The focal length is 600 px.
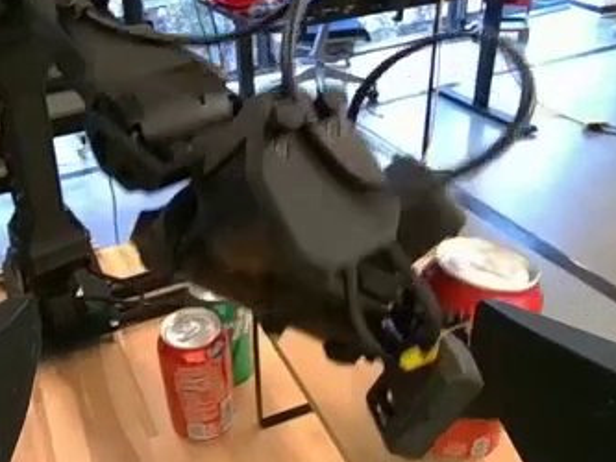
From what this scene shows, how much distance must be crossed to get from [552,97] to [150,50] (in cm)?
355.5

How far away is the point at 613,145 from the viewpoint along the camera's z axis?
3063 millimetres

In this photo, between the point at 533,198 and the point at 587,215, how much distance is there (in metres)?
0.207

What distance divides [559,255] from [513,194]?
45.0cm

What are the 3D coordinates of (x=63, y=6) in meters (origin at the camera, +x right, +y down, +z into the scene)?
(-0.147, -0.136, 0.341)

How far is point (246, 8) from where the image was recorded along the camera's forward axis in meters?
2.464

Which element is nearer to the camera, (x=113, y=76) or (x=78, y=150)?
(x=113, y=76)

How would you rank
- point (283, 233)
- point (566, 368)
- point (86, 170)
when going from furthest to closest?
point (86, 170), point (283, 233), point (566, 368)

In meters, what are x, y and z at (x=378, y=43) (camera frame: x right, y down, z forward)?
(0.408, -1.136, 3.701)

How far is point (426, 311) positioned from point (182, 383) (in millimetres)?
302

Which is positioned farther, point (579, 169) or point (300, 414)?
point (579, 169)

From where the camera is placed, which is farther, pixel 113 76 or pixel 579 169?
pixel 579 169

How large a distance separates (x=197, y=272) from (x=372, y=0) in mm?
2264

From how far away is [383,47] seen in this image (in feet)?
12.264

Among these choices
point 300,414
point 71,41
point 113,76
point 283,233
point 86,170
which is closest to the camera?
point 283,233

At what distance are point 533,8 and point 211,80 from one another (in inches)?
203.28

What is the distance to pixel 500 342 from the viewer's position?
0.104 metres

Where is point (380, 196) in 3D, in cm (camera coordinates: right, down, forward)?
(2.9, -1.4, 25.6)

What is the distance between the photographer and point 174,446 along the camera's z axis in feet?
1.871

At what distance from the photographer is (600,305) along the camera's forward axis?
2.084 m

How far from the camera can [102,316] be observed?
0.691 metres

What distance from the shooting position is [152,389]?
2.068ft

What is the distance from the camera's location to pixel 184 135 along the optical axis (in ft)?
0.946
